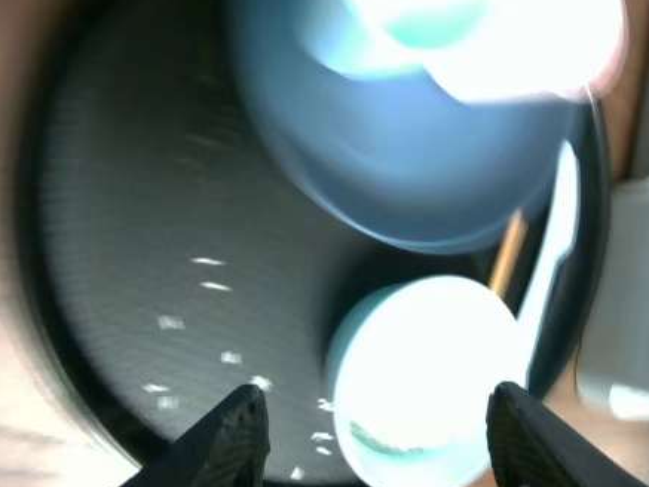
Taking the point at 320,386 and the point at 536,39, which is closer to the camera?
the point at 536,39

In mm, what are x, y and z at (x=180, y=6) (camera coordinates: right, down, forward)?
(-67, -112, 235)

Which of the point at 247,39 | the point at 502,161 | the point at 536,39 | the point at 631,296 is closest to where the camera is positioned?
the point at 536,39

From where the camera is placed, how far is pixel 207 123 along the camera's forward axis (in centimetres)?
24.4

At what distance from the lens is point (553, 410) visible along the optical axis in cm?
35.5

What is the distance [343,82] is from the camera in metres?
0.264

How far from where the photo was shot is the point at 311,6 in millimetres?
220

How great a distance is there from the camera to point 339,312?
27.8 cm

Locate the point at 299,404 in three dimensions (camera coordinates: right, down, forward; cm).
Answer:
(-1.3, 9.0, 27.5)

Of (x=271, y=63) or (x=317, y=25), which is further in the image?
(x=271, y=63)

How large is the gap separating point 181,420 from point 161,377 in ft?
0.083

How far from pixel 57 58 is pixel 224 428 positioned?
0.678ft

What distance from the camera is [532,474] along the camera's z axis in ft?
0.228

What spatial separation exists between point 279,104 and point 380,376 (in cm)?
16.0

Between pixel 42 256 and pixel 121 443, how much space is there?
0.306ft

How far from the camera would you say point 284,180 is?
0.260 meters

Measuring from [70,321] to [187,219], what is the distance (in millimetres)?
68

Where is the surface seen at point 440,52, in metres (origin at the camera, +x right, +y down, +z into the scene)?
(0.047, -0.077, 0.189)

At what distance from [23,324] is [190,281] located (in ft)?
0.234

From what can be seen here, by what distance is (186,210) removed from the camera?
0.244 m

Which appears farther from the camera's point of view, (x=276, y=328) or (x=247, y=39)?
(x=276, y=328)

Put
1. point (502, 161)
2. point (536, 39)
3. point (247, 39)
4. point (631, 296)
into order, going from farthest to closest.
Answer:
point (631, 296)
point (502, 161)
point (247, 39)
point (536, 39)

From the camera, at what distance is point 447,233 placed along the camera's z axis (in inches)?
9.96
